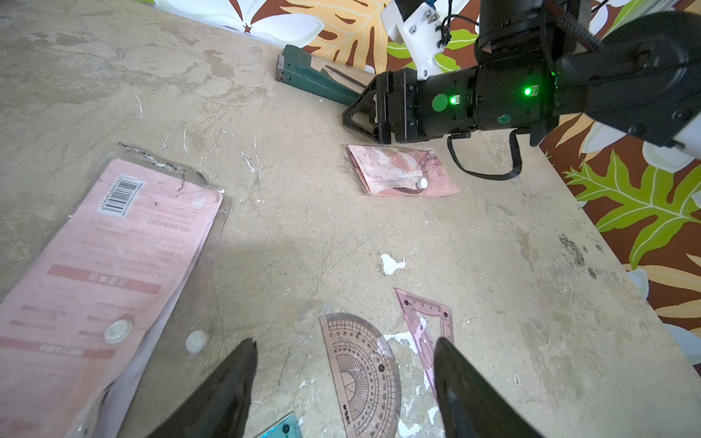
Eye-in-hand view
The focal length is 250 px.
The torn pink wrapper @ (393,169) is on the left or the right of the end effector? right
Give the horizontal offset in the image from the fingertips to the half-round protractor @ (361,358). Measure in centimeters. 1.1 centimeters to the right
How far does the ruler @ (420,307) sit from the gripper fingertips? Measure in centimeters. 16.9 centimeters
wrist camera: gripper needs up or down to point at the half-round protractor @ (361,358)? down
Compute the distance along the gripper's forward axis from the finger tips to the half-round protractor @ (361,358). Measure in centimeters. 6.7 centimeters
How far ahead, along the approach direction, is the torn pink wrapper @ (393,169) from the gripper fingers? Measure in centimeters. 25.0 centimeters
